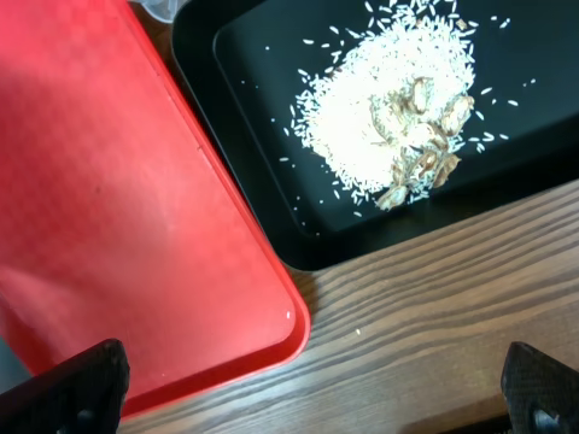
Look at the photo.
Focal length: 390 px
pixel (x=452, y=34) depth value ... 23.6 centimetres
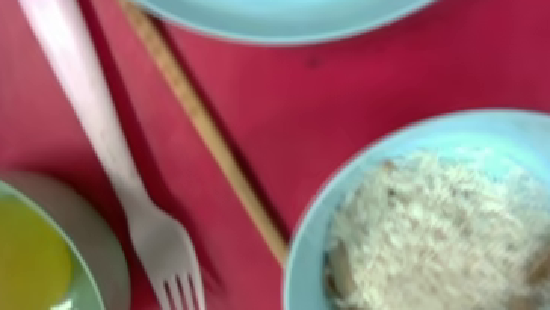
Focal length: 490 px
pixel (x=173, y=6) depth value ... 18.1 centimetres
